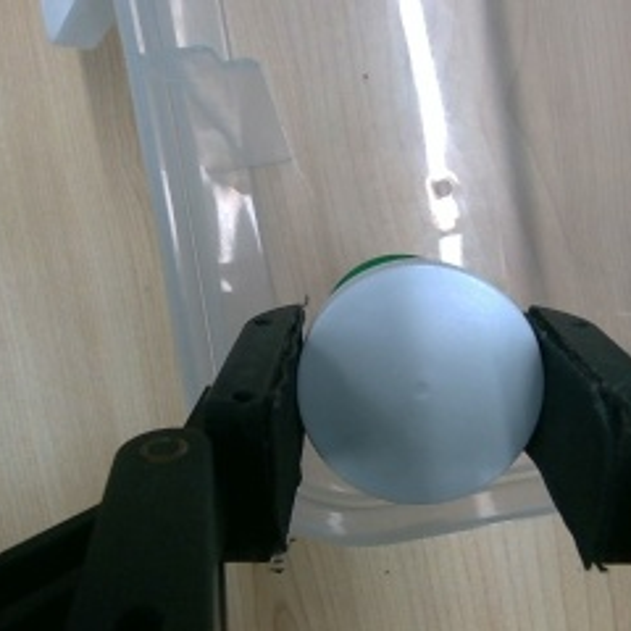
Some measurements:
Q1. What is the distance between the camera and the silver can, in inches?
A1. Looks like 3.6 inches.

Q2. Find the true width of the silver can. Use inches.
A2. About 1.5 inches, judging by the image.

